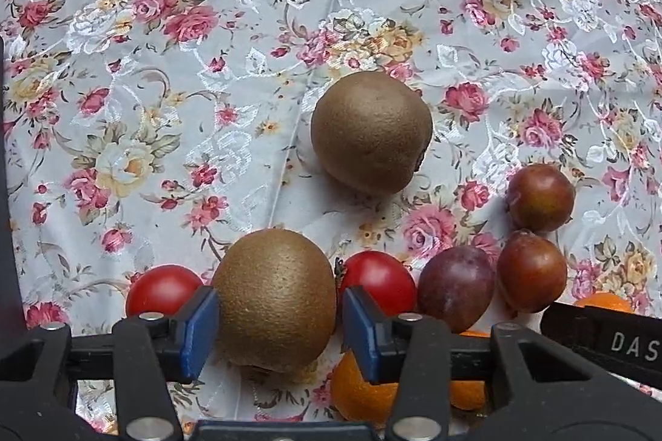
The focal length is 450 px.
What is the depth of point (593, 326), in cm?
11.6
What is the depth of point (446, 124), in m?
0.228
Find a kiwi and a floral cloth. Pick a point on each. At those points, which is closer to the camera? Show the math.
Kiwi: at (272, 281), depth ≈ 16.0 cm
Floral cloth: at (582, 26), depth ≈ 25.7 cm
Depths: 16.0 < 25.7
Answer: kiwi
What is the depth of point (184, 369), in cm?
9.8
